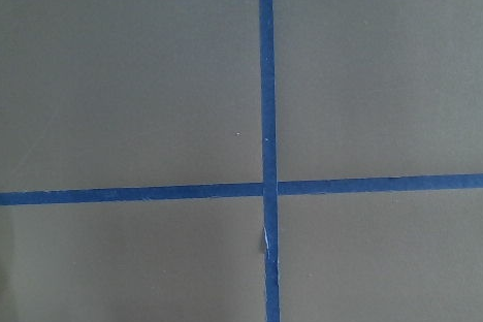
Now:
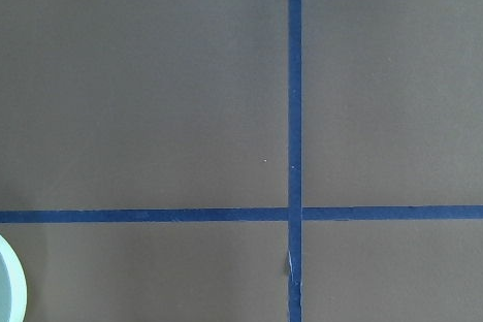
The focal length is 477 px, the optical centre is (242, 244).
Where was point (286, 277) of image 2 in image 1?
[262, 254]
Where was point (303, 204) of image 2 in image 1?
[279, 179]
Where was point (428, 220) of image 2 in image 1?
[409, 191]
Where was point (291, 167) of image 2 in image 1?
[265, 140]
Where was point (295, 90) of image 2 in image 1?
[267, 57]
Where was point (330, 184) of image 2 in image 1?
[306, 156]
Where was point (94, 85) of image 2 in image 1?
[56, 58]
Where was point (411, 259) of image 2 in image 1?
[391, 232]
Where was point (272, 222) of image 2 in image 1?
[247, 198]
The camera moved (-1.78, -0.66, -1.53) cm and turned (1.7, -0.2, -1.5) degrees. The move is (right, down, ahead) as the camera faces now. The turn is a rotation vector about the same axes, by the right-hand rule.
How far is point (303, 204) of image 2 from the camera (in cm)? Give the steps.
Match in image 1: (279, 179)
Lens distortion: small
With the camera's turn undone = (279, 179) rotated by (-1.7, 0.2, 1.5) degrees = (282, 194)
Shift in x = 282 - 303 = -21 px
Pixels from centre = 282 - 242 = 40 px
Depth = (focal length * move right - pixels from centre * move ahead) / shift = (477 * (-1.78) - 40 * (-1.53)) / (-21) = (-849.06 - (-61.2)) / (-21) = -787.86 / (-21) = 37.5 cm
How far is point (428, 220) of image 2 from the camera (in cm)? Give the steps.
Match in image 1: (409, 191)
Lens distortion: small
With the camera's turn undone = (409, 191) rotated by (-1.7, 0.2, 1.5) degrees = (412, 210)
Shift in x = 412 - 428 = -16 px
Pixels from centre = 412 - 242 = 170 px
Depth = (focal length * move right - pixels from centre * move ahead) / shift = (477 * (-1.78) - 170 * (-1.53)) / (-16) = (-849.06 - (-260.1)) / (-16) = -588.96 / (-16) = 36.8 cm
